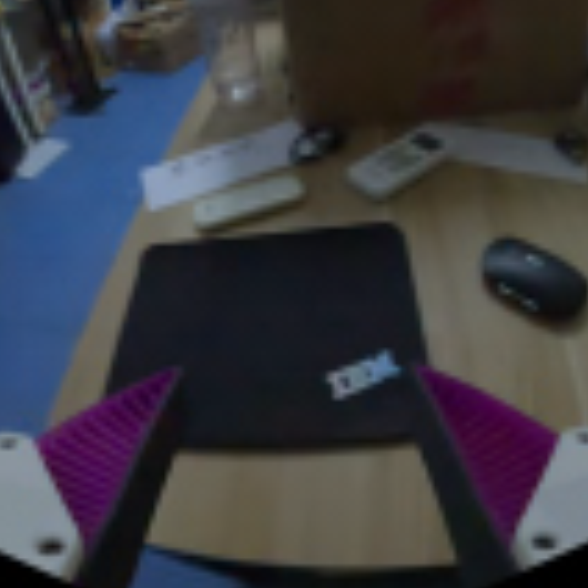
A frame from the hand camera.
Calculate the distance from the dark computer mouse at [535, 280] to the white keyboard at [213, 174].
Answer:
38.2 cm
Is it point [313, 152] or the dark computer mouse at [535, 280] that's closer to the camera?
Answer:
the dark computer mouse at [535, 280]
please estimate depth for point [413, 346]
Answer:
37.7 cm
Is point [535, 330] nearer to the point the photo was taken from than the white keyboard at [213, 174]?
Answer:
yes
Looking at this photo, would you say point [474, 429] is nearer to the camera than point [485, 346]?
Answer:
yes
